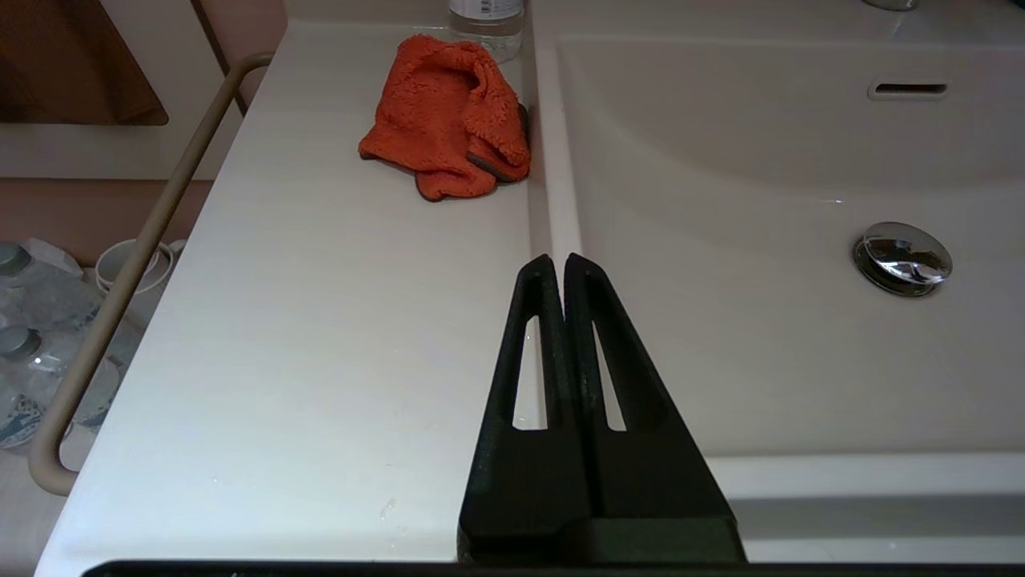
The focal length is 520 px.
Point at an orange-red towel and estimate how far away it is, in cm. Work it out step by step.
Location: (450, 117)
Edges: (426, 199), (486, 52)
Apparent span = sqrt((486 - 426)^2 + (199 - 52)^2) = 159 px
Actual span ≈ 10.6 cm
Depth = focal length * actual span / apparent span = 520 * 10.6 / 159 = 34.7 cm
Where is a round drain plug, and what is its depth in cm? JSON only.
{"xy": [902, 259], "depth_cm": 40.9}
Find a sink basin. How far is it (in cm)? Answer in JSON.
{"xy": [724, 121], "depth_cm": 43.9}
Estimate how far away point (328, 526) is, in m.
0.231
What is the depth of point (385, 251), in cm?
33.2
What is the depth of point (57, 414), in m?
0.305
